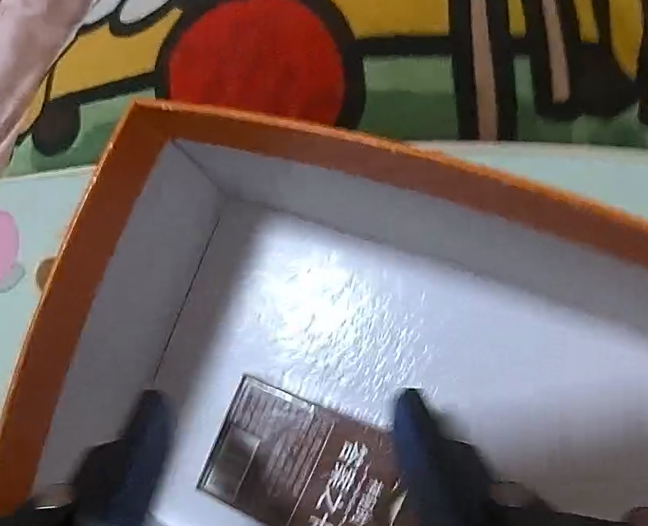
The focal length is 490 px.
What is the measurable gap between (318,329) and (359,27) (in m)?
0.11

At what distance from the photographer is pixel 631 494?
0.13m

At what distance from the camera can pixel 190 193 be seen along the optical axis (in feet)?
0.57

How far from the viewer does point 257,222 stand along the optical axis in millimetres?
189

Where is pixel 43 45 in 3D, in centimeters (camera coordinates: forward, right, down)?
(50.3, -35.1, -28.3)

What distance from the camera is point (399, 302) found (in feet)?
0.56

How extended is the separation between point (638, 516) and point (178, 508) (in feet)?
0.52

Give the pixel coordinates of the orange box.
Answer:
(447, 204)

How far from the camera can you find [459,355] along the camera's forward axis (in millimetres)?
160

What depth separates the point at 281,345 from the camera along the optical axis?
6.87 inches

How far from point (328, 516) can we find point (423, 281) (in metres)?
0.09

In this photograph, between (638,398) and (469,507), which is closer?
(469,507)

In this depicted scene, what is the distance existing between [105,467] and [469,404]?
0.386ft

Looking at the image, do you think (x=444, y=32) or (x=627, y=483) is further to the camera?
(x=444, y=32)

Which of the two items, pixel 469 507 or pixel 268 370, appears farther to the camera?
pixel 268 370

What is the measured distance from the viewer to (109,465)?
0.08 m

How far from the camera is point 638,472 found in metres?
0.13

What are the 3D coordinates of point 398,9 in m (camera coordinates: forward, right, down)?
(0.165, 0.030, -0.096)
